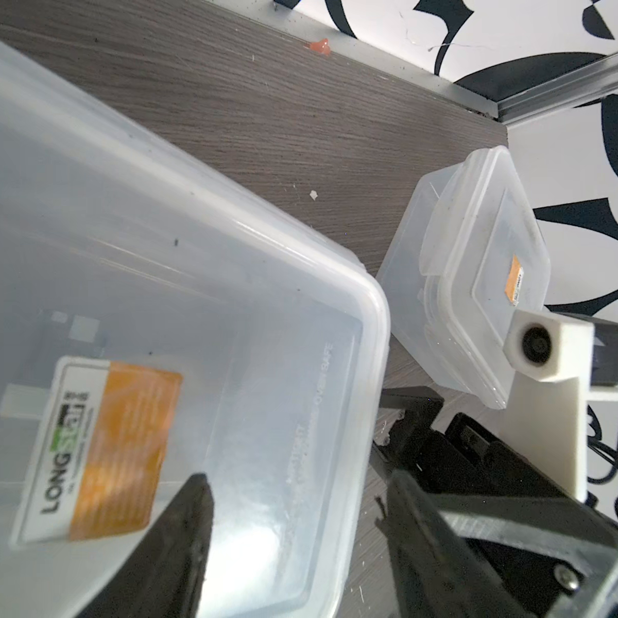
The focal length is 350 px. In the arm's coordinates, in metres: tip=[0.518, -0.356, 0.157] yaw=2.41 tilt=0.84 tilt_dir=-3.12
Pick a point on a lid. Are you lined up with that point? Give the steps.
Lid: pixel (484, 264)
Going straight down, the gripper lands at: (148, 403)
Gap right in the picture ≈ 0.238 m
Gap up in the picture ≈ 0.086 m
Picture right, in the arm's axes = (cos(yaw), sin(yaw)) = (cos(2.41), sin(2.41)) = (-0.744, 0.668)
Picture up, in the arm's axes = (-sin(yaw), cos(yaw)) = (-0.668, -0.744)
Move = gap right · picture right + gap up · picture up = 0.238 · (-0.744, 0.668) + 0.086 · (-0.668, -0.744) = (-0.235, 0.095) m
Target = tip + move = (0.518, -0.356) + (-0.235, 0.095) = (0.283, -0.261) m
Length of the move = √((-0.235)² + 0.095²) = 0.253 m
Lined up (within 0.02 m)? 0.253 ≥ 0.02, so no
